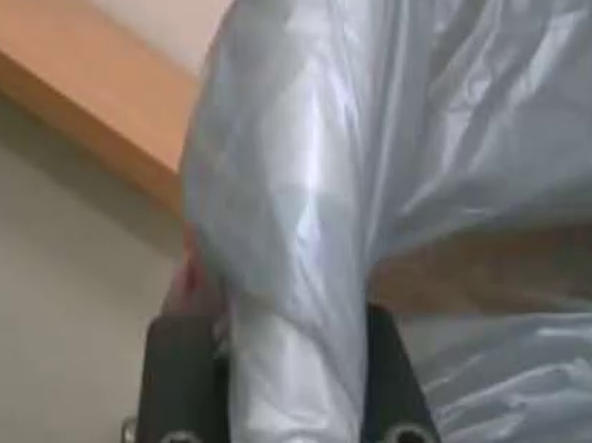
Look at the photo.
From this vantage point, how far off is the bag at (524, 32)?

approx. 160 mm

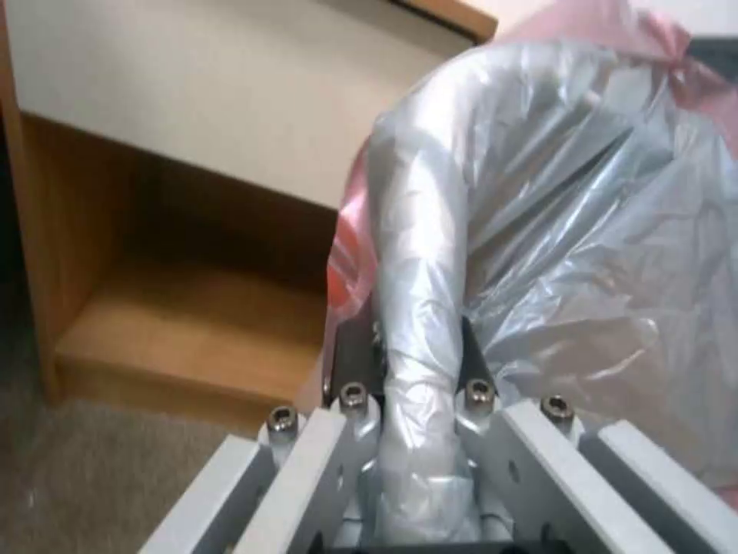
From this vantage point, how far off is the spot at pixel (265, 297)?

approx. 616 mm

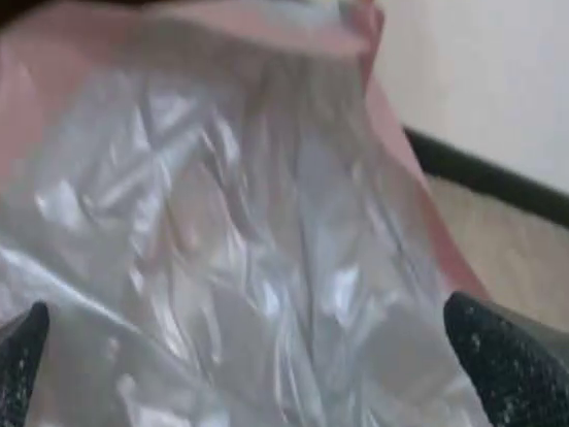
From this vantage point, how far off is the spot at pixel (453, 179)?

approx. 739 mm

